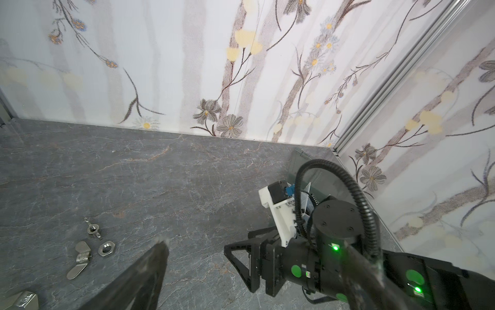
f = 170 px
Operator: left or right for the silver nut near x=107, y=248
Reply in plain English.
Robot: In the photo, the silver nut near x=107, y=248 is found to the left of the gripper.
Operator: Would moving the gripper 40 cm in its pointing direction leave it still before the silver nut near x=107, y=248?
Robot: no
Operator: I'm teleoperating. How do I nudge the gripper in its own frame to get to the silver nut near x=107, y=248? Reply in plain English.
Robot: In the gripper frame, the offset from the fingertips to the silver nut near x=107, y=248 is 27.8 cm left, 21.3 cm down and 16.2 cm forward.
